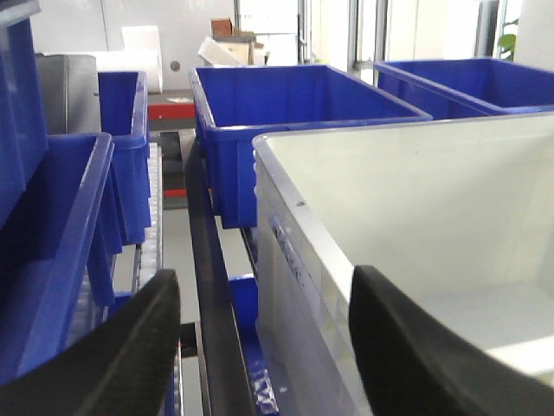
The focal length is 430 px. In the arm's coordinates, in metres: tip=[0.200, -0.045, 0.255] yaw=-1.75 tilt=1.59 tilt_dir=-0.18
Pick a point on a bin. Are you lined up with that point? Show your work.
Bin: pixel (433, 199)
Spot straight below the gripper: below the image
Error right in the image ≈ 0.186 m
Error up in the image ≈ 0.329 m
Image right, in the arm's axes = (cos(yaw), sin(yaw)) = (cos(-1.75), sin(-1.75)) = (-0.178, -0.984)
Image up, in the arm's axes = (-sin(yaw), cos(yaw)) = (0.984, -0.178)
Move = error right · image right + error up · image up = 0.186 · (-0.178, -0.984) + 0.329 · (0.984, -0.178) = (0.291, -0.242) m
Goal = tip + move = (0.200, -0.045) + (0.291, -0.242) = (0.491, -0.287) m
Length of the move = √(0.291² + (-0.242)²) = 0.378 m
Lined up (within 0.02 m)? 0.378 ≥ 0.02, so no
